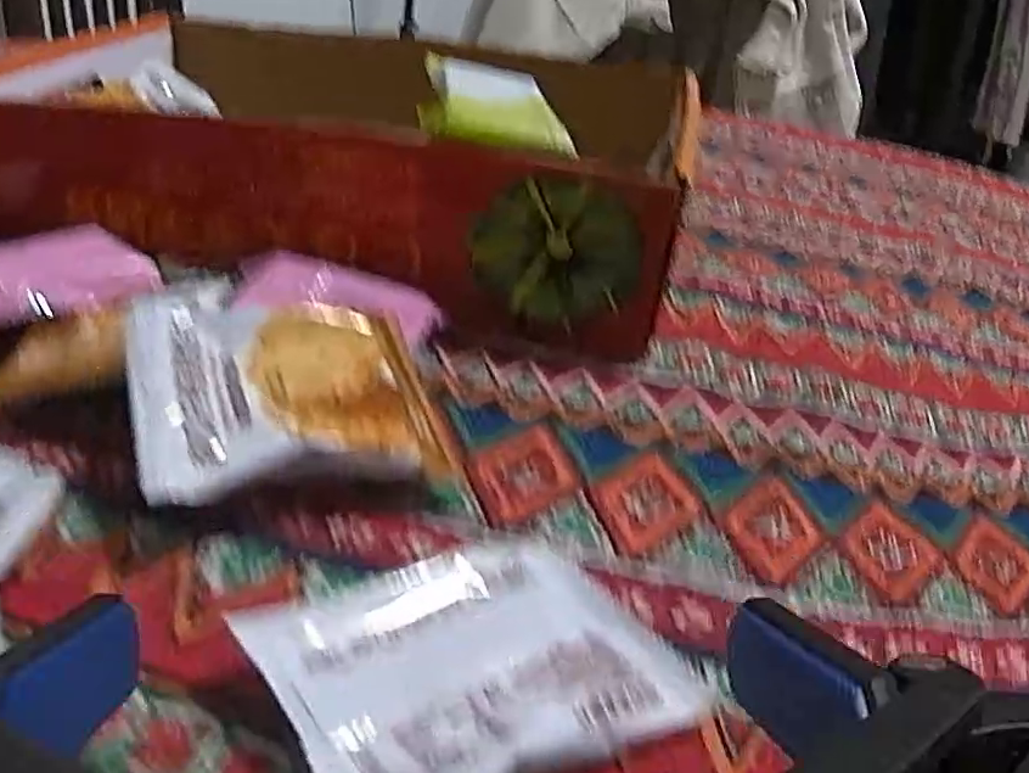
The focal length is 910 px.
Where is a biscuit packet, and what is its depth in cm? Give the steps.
Position in the image: (241, 398)
Edges: (131, 405), (415, 373)
Size in pixels = √((415 − 131)² + (405 − 373)²) = 286 px
Actual size ≈ 7.7 cm
Depth = focal length × actual size ÷ size in pixels = 910 × 7.7 ÷ 286 = 24.5 cm
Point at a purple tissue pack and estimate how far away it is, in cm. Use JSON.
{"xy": [58, 273], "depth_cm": 25.5}
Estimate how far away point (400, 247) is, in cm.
31.5
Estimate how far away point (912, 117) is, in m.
2.994
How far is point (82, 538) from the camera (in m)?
0.216
